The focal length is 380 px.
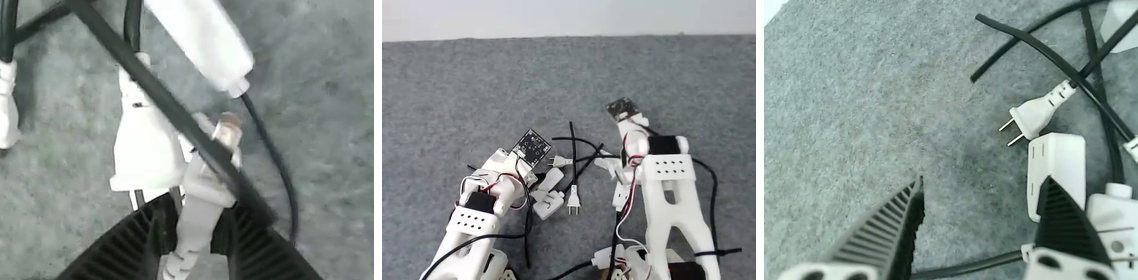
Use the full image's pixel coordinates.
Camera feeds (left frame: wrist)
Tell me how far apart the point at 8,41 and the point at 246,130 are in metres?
0.11

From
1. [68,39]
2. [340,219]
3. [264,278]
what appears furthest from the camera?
[340,219]

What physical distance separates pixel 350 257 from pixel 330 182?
47mm

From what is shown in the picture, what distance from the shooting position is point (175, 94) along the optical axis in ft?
0.60

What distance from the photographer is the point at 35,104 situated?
0.19 metres

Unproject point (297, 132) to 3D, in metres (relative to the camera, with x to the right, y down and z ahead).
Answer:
(0.054, -0.004, 0.185)

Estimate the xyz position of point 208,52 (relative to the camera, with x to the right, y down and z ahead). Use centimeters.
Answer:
(0.8, -3.4, 14.9)

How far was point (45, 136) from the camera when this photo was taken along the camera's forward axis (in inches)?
7.53

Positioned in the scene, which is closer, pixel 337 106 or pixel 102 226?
pixel 337 106

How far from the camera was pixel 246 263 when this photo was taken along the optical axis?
3.90 inches

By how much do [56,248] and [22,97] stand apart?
81 mm

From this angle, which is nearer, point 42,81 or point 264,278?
point 264,278

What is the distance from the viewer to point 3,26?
165mm

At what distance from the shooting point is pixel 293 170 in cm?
19.0

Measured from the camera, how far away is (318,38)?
0.561ft

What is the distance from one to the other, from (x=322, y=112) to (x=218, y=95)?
0.05 meters

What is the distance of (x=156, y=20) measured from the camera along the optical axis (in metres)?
0.17
